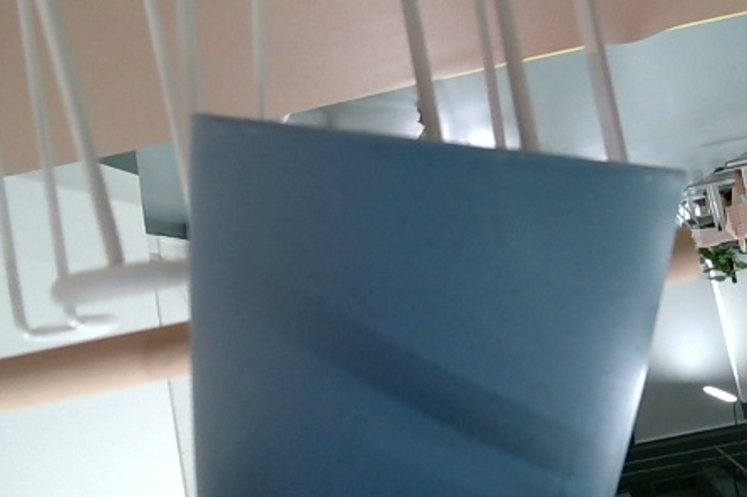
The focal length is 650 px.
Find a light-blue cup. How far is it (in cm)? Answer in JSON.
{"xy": [426, 313], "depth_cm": 7.7}
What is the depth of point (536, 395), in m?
0.08
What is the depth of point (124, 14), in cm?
31.4
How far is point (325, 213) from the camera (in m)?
0.07
